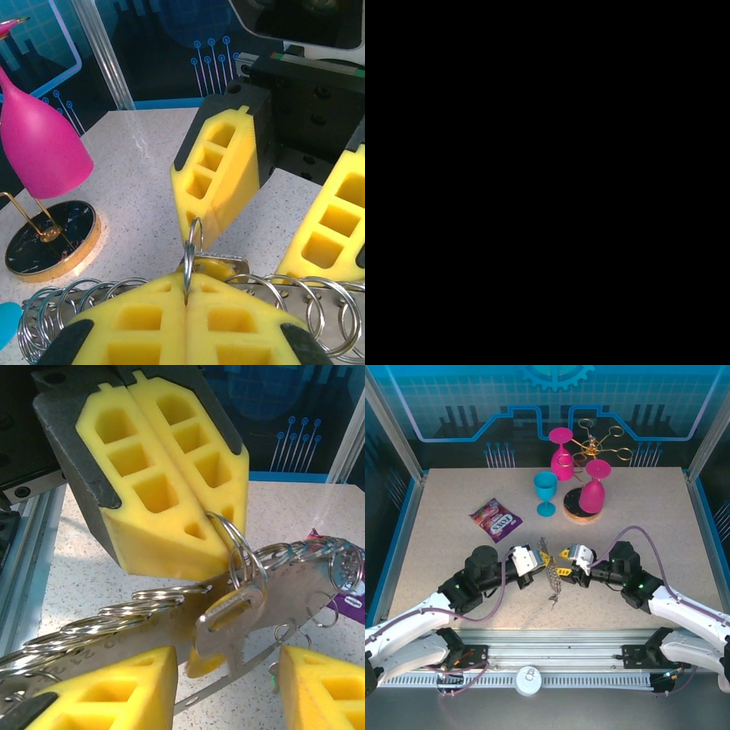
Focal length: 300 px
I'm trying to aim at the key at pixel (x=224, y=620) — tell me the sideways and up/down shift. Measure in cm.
left: 0.1 centimetres, then up: 1.4 centimetres
